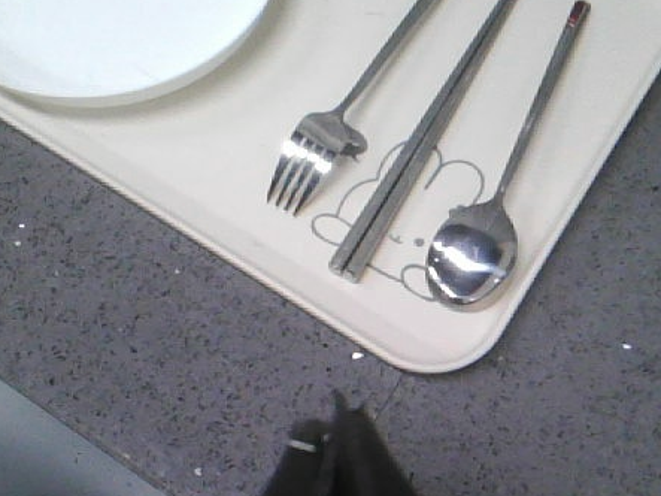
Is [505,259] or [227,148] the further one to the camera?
[227,148]

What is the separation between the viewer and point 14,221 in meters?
0.335

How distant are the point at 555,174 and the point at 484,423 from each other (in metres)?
0.124

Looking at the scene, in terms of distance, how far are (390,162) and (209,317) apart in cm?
11.3

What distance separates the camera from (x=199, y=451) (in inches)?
11.46

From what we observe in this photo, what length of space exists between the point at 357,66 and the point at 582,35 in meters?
0.116

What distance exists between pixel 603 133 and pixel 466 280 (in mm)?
104

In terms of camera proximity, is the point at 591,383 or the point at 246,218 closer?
the point at 591,383

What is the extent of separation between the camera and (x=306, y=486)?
0.089m

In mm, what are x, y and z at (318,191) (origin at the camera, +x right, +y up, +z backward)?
(-6, 26, -343)

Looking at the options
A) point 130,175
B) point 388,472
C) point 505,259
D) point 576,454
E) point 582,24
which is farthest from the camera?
point 582,24

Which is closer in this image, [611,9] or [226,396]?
[226,396]

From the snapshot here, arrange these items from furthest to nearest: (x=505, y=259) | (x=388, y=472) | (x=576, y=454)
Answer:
(x=505, y=259) → (x=576, y=454) → (x=388, y=472)

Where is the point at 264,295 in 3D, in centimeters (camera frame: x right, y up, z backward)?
(-2.9, -2.1, -32.1)

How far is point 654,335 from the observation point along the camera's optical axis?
31.3 cm

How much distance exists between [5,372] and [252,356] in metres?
0.103

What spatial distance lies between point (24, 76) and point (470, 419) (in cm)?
26.7

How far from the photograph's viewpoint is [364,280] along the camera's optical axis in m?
0.323

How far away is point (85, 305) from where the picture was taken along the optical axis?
1.042 feet

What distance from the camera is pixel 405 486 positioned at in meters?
0.090

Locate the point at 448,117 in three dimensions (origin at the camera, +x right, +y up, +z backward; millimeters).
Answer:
(57, 63, -359)

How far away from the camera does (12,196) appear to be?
1.117ft

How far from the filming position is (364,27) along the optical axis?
0.384 m
